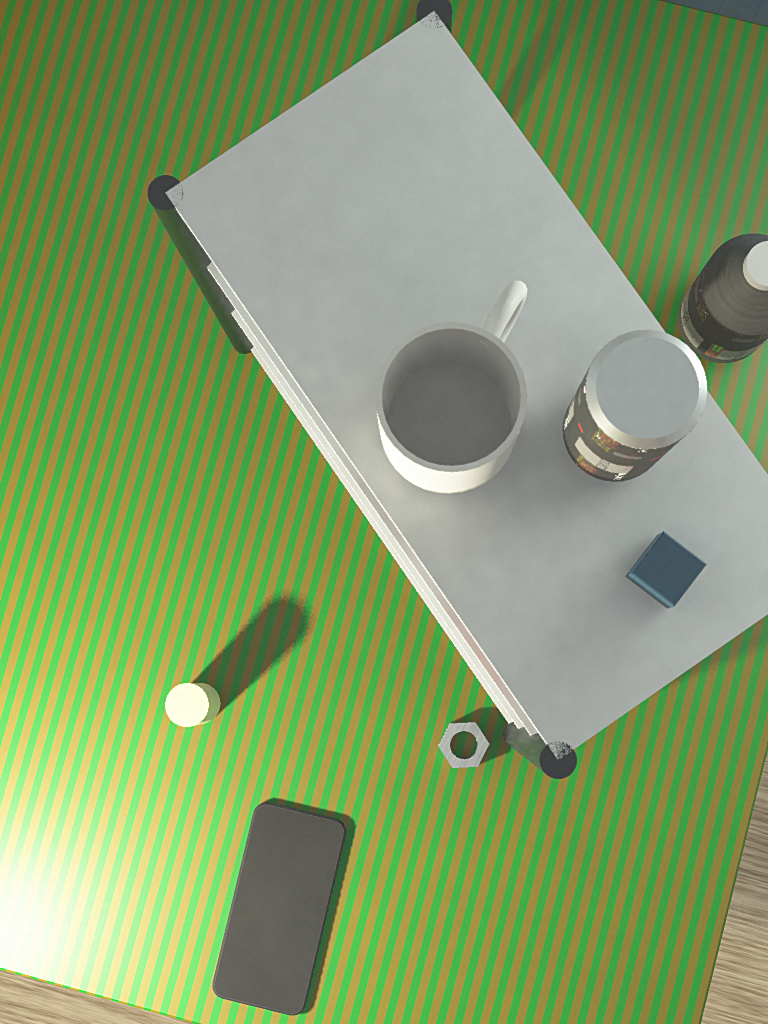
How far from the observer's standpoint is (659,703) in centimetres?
126.5

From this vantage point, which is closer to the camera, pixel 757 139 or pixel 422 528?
pixel 422 528

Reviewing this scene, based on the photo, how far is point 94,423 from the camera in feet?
4.247

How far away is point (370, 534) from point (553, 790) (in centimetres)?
23.2

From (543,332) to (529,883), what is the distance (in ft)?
1.699

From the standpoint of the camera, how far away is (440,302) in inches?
35.04

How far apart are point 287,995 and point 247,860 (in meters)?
0.101

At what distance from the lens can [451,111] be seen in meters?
0.900

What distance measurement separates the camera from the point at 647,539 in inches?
34.48

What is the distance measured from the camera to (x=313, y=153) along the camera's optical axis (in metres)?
0.899

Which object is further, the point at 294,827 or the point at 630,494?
the point at 294,827

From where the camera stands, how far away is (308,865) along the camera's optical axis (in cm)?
125.1

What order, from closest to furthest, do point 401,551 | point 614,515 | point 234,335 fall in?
point 614,515 < point 401,551 < point 234,335

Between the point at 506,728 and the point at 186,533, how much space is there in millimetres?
278

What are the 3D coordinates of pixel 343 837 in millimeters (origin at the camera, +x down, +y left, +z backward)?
(238, 30, -1253)

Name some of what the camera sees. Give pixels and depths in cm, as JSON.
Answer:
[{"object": "cube", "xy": [666, 570], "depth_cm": 84.7}, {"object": "nut", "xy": [475, 756], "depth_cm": 124.7}]

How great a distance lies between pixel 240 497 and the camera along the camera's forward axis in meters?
1.286

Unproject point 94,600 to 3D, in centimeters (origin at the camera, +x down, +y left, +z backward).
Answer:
(6.6, 21.6, -128.2)
